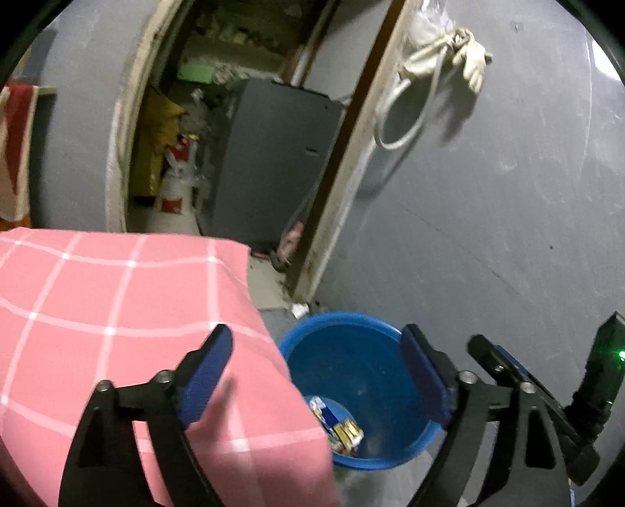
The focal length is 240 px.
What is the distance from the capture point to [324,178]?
2.778 feet

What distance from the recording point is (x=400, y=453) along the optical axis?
21.6 cm

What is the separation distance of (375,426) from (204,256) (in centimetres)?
47.5

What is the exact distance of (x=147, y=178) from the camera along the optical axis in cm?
115.5

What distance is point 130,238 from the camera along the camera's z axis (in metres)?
0.26

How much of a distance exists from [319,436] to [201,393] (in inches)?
5.10

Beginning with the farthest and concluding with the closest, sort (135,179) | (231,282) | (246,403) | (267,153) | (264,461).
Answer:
1. (135,179)
2. (267,153)
3. (231,282)
4. (246,403)
5. (264,461)

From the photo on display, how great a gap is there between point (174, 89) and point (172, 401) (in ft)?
5.85

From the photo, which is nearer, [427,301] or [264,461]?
[264,461]

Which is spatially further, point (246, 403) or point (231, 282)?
point (231, 282)

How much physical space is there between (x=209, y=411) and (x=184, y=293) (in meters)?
0.12

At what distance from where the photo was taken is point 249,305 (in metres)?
0.26

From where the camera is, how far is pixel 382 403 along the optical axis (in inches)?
16.77

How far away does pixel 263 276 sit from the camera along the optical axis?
1136 mm

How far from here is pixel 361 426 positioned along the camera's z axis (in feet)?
1.49

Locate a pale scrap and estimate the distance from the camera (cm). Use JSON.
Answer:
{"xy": [300, 310], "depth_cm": 98.0}

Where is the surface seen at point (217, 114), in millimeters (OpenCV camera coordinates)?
(-519, -801, 1032)

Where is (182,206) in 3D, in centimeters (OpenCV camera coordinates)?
(-84.7, -36.1, 134.8)

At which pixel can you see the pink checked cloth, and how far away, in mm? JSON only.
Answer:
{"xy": [117, 312], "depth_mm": 169}
